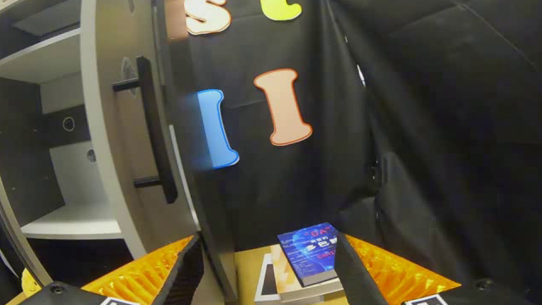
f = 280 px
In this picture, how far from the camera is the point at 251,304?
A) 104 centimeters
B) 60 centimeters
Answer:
B
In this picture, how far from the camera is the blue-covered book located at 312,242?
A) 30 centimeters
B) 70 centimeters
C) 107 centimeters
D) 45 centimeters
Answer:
B
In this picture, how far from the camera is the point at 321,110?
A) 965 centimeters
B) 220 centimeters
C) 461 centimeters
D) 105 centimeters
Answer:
D
